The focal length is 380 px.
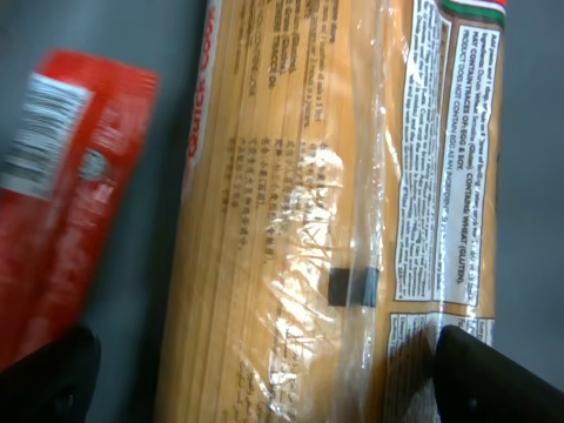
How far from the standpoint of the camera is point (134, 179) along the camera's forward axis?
107 millimetres

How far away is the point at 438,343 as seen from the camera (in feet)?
0.280

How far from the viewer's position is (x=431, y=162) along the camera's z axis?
97 millimetres

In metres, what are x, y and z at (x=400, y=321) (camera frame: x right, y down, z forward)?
(0.027, 0.025, 0.090)

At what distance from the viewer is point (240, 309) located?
0.267 ft

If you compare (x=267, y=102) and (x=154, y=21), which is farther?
(x=154, y=21)

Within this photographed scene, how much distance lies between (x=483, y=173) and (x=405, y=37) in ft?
0.129

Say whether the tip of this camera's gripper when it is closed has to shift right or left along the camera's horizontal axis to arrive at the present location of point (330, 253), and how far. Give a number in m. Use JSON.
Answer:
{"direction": "right", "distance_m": 0.017}

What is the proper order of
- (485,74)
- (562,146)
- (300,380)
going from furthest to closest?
(562,146) → (485,74) → (300,380)

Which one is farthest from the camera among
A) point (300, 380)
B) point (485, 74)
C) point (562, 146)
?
point (562, 146)

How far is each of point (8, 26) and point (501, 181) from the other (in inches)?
5.87

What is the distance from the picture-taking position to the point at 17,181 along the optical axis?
0.310ft

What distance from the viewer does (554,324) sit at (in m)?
0.122

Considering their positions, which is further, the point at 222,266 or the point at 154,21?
the point at 154,21

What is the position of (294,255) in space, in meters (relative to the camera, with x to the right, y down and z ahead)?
(0.003, 0.009, 0.083)

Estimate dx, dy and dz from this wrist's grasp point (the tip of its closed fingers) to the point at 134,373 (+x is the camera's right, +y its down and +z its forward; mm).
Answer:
(-34, 10, 7)

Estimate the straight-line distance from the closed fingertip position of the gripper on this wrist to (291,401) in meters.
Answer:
0.018

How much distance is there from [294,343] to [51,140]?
0.265 ft

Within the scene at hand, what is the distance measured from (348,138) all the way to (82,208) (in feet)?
0.233

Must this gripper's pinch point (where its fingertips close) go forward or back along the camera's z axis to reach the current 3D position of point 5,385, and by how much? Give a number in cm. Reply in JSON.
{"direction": "back", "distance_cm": 3.3}

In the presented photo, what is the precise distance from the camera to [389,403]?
0.087m

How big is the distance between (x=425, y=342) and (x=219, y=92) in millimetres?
75

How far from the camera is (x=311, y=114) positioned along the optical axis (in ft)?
0.282

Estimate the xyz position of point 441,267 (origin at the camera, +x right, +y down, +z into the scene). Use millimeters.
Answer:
(39, 14, 96)

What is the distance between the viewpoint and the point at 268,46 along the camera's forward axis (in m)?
0.088

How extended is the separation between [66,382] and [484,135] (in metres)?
0.115

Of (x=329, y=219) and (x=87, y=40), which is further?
(x=87, y=40)
